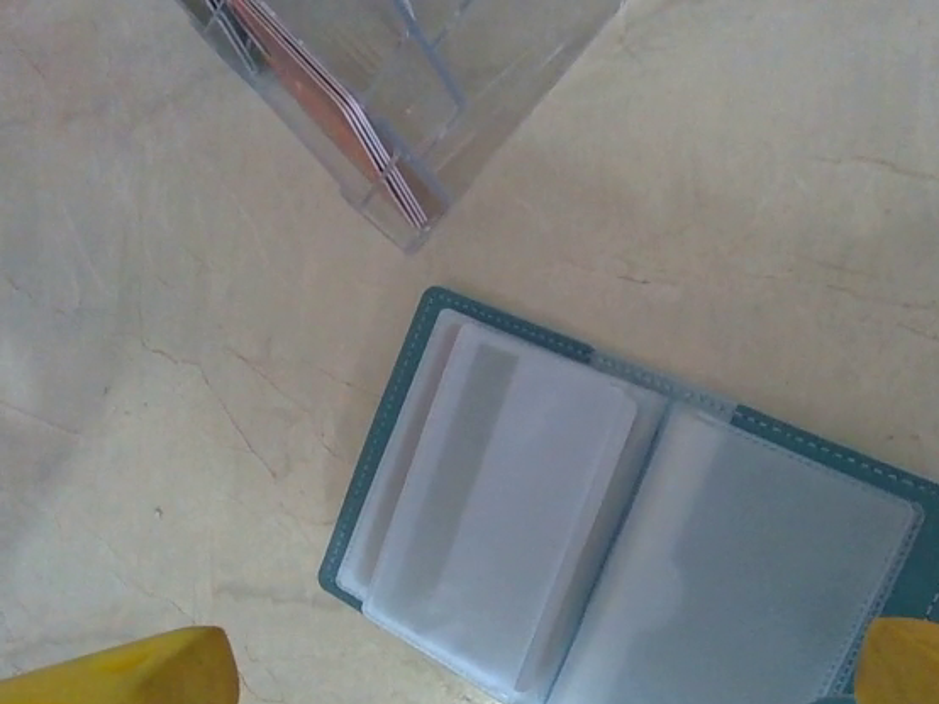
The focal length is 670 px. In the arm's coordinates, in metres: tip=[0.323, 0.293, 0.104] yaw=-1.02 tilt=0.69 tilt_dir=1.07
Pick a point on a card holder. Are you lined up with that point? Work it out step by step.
Card holder: at (646, 560)
Spot straight below the gripper: (666, 586)
Error right in the picture ~ -0.005 m
Error up in the picture ~ 0.007 m
Picture right, in the arm's axes = (cos(yaw), sin(yaw)) = (cos(-1.02), sin(-1.02)) = (0.523, -0.852)
Picture up, in the arm's axes = (-sin(yaw), cos(yaw)) = (0.852, 0.523)
Move = error right * picture right + error up * picture up = -0.005 * (0.523, -0.852) + 0.007 * (0.852, 0.523) = (0.003, 0.008) m
New position = tip + move = (0.323, 0.293) + (0.003, 0.008) = (0.326, 0.301) m
Length of the move = sqrt(0.003**2 + 0.008**2) = 0.009 m
Lined up (within 0.02 m)? 0.009 < 0.02, so yes
